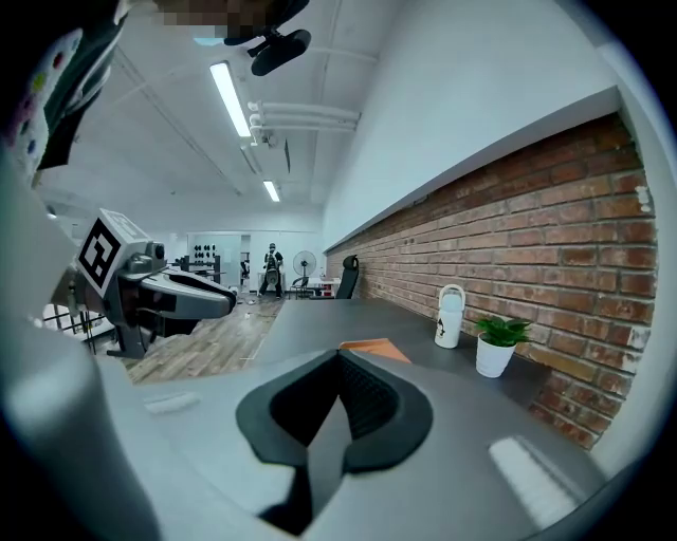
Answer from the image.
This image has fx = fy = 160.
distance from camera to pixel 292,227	4.8 m
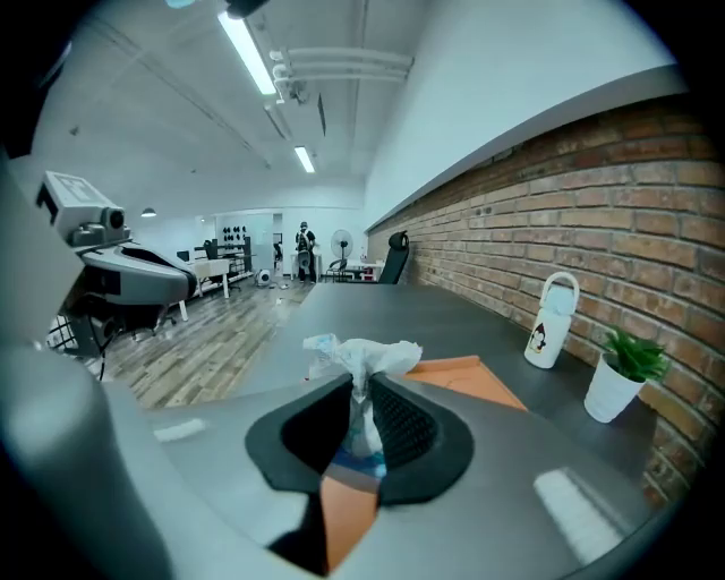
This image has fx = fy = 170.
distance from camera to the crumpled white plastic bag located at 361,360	0.1 m
